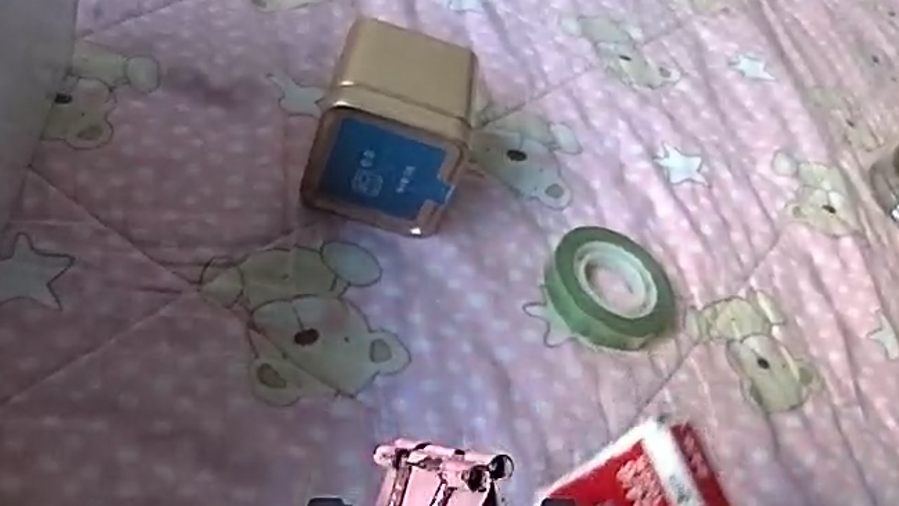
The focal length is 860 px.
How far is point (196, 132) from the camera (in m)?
0.28
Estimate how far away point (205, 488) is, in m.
0.21
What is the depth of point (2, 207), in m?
0.22
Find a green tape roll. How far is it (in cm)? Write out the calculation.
Location: (588, 251)
Edge pixels: (560, 242), (657, 339)
Apparent span = sqrt((657 - 560)**2 + (339 - 242)**2) = 137 px
Real span ~ 4.8 cm
Depth = focal length * real span / apparent span = 860 * 4.8 / 137 = 30.1 cm
